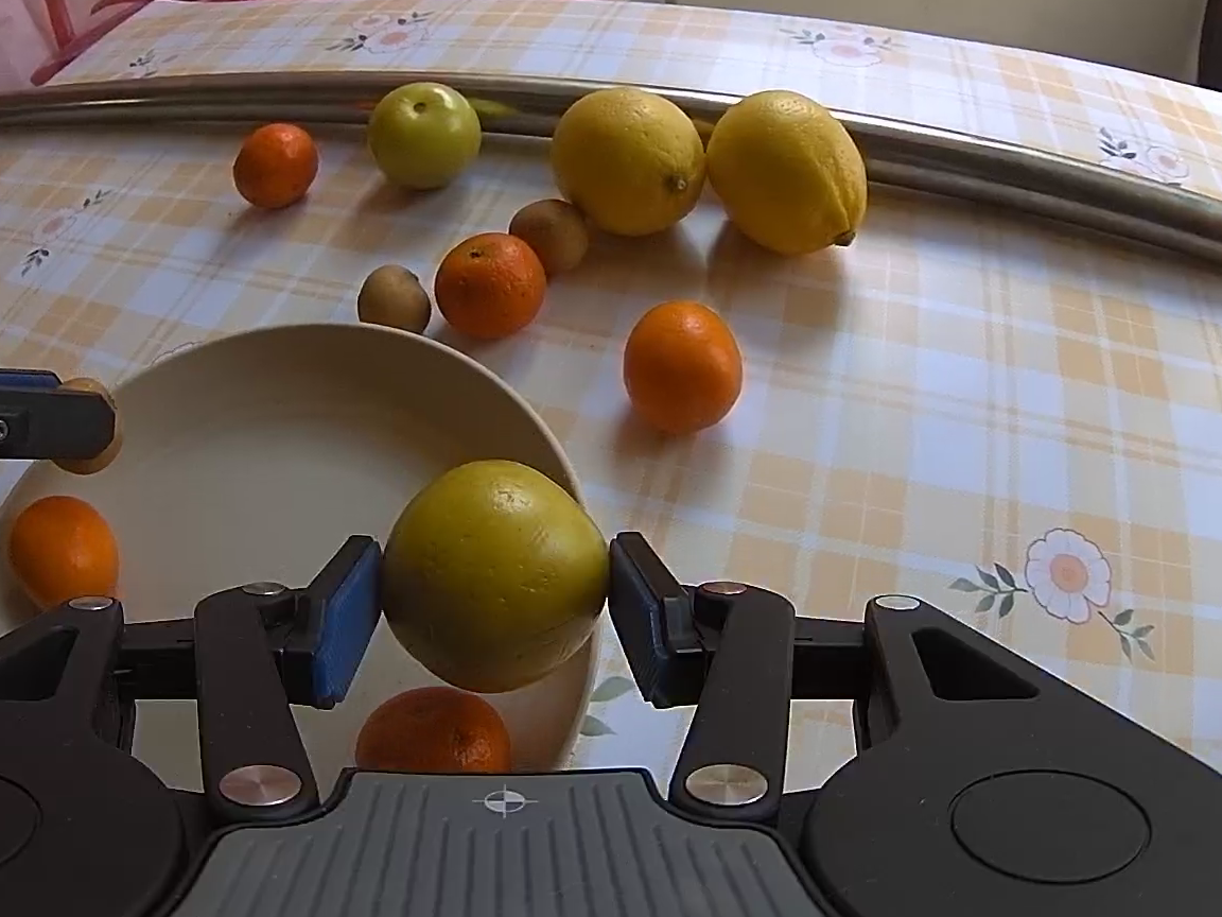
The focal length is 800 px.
Width across the yellow-green citrus at (495,576), please. Use centimetres.
I'd say 3.8cm.
From this photo, how wide is the lone tangerine at (683,364)? Use centimetres.
Around 3.6cm across.
Give the depth of the checked tabletop at (1010,431) relative to the camera. Use centimetres.
Depth: 21.7cm.
How broad is the green apple at (423,134)? Use centimetres.
Looks like 4.7cm.
Say which is nearer to the lens: the long metal pole at (1010,166) or the lone tangerine at (683,364).
The lone tangerine is nearer.
